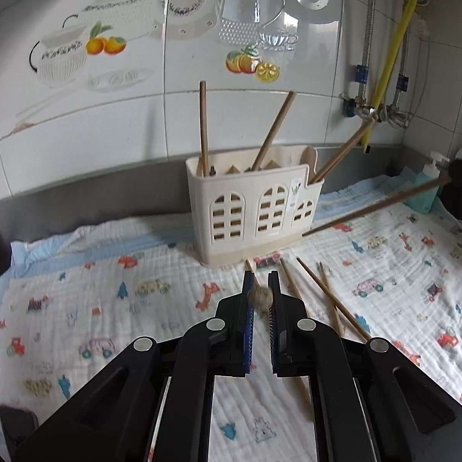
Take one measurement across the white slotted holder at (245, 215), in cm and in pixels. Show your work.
Real size ≈ 15.4 cm
Opposite edges: (250, 149), (265, 253)
Size in pixels = √((265 - 250)² + (253 - 149)²) = 105 px
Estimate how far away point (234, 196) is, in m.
0.276
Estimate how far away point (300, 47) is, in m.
0.345
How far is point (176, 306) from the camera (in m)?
0.266
